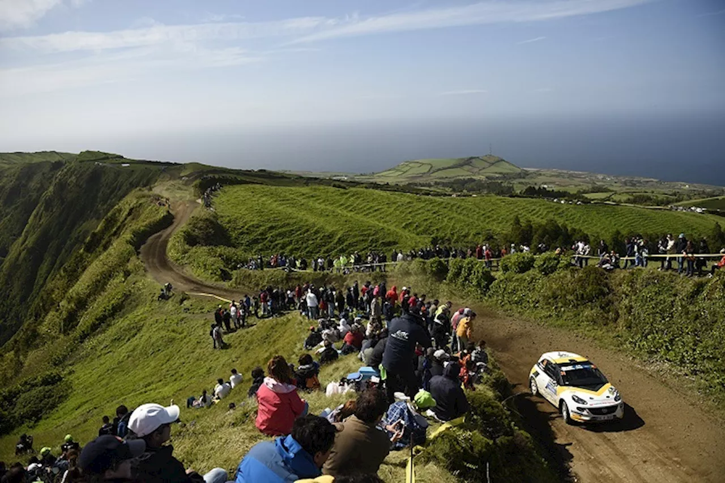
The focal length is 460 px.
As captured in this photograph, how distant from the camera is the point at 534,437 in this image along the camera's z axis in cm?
1430

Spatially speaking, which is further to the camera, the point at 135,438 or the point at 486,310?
the point at 486,310

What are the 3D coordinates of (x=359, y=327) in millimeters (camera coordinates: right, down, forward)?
(-103, 3495, 18656)

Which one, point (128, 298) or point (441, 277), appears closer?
point (441, 277)

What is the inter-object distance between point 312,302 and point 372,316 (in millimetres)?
6407

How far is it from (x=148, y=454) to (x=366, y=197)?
5911 cm

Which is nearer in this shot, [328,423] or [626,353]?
[328,423]

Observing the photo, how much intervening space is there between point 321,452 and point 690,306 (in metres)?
18.8

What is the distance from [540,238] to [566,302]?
12082mm

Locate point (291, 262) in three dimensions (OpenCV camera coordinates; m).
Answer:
(-5.71, 1.70, 37.19)

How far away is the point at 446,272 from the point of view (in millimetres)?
30109

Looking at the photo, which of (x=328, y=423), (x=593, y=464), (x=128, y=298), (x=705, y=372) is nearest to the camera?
(x=328, y=423)

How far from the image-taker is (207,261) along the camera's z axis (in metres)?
40.7

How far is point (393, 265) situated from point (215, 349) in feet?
45.3

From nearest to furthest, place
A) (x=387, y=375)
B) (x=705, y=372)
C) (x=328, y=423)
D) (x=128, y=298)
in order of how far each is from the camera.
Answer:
(x=328, y=423)
(x=387, y=375)
(x=705, y=372)
(x=128, y=298)

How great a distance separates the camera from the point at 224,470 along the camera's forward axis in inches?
324

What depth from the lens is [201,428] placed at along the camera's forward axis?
14.2 meters

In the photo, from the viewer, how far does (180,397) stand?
21047 millimetres

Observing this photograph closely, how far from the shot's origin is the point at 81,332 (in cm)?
3694

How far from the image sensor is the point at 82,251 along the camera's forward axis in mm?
63406

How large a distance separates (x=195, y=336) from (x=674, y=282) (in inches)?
1020

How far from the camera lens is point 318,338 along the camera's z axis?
67.3 feet

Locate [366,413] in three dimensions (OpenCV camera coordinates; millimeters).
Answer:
(56, 2642, 7051)
